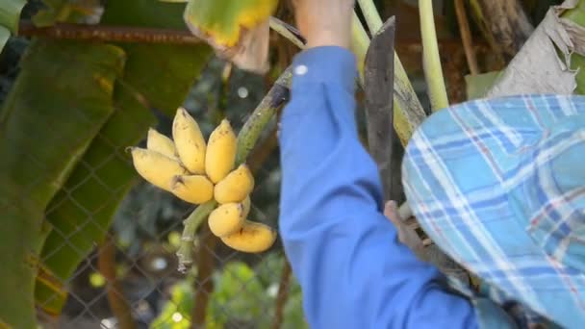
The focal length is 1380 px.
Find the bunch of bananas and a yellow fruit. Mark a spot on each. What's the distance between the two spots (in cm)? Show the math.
Bunch of bananas: pixel (205, 179), depth ≈ 193.4 cm
Yellow fruit: pixel (189, 141), depth ≈ 201.2 cm
Gap in the image plane ≈ 6.1 cm
Depth gap = 201.2 - 193.4 = 7.8 cm
Total distance = sqrt(gap in the image plane^2 + depth gap^2) = sqrt(6.1^2 + 7.8^2) = 9.9 cm
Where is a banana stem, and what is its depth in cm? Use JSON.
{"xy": [263, 115], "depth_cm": 184.0}
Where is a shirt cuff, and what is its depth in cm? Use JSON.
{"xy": [324, 67], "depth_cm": 169.6}
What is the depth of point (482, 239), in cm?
155.1
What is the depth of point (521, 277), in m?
1.526
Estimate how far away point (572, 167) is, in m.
1.481
